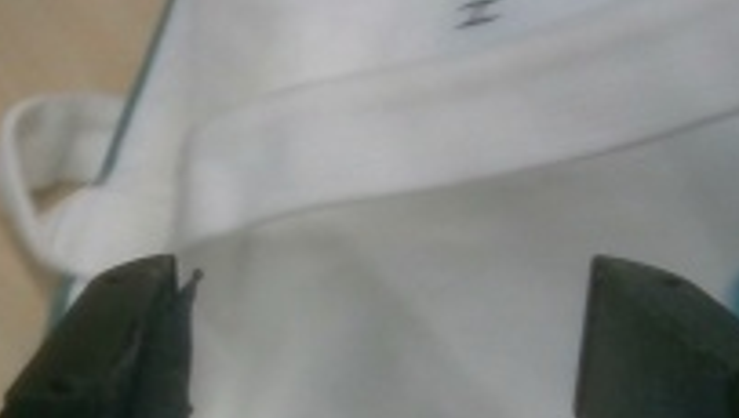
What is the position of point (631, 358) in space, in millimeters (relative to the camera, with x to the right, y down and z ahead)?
(29, 17, 90)

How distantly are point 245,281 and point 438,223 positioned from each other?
4.8 centimetres

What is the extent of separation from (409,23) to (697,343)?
15.2 cm

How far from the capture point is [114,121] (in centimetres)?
21.1

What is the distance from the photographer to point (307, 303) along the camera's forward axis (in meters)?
0.181

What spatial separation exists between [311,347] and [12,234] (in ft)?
0.285

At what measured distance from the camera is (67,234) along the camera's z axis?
0.633 ft

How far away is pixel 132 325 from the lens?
0.081m

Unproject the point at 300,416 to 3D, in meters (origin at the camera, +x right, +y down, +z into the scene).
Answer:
(-0.015, 0.045, 0.170)

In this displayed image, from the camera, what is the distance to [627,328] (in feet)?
0.299

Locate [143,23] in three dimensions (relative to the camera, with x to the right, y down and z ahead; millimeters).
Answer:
(-67, -55, 232)

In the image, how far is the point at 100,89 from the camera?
8.70 inches

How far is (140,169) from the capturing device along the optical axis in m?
0.201

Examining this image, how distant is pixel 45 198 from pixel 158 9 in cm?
6.8

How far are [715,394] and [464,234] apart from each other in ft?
0.375

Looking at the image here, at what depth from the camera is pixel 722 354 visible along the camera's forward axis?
0.253 ft

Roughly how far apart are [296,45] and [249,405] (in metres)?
0.098

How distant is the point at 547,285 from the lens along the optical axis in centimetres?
18.3
